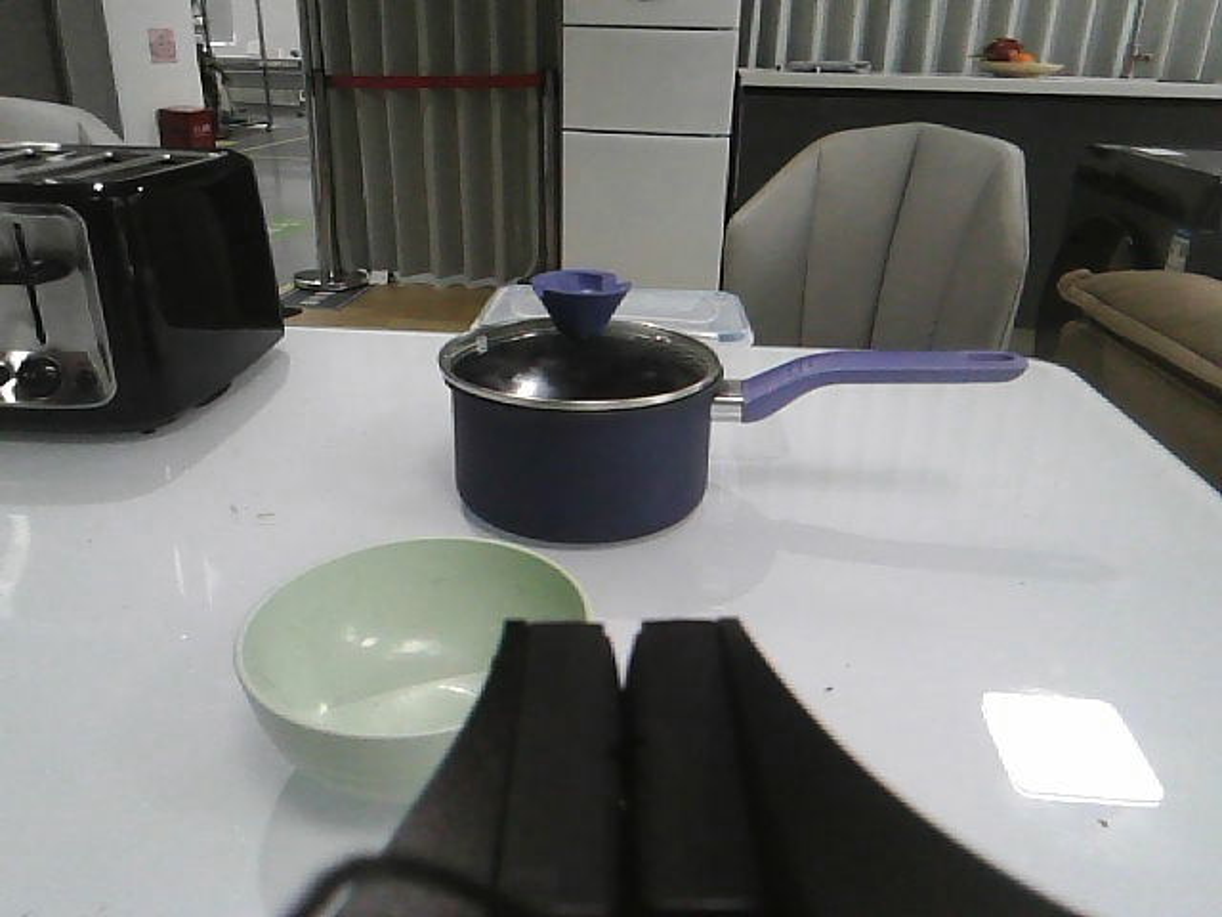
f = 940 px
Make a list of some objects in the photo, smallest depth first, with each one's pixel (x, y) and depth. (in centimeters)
- white square paper: [1051, 746], 39.9 cm
- light green bowl: [361, 669], 43.7 cm
- dark blue saucepan: [560, 436], 51.3 cm
- black toaster: [136, 283], 62.9 cm
- brown cushion: [1175, 318], 142.8 cm
- beige chair: [915, 235], 154.4 cm
- beige chair: [98, 136], 164.8 cm

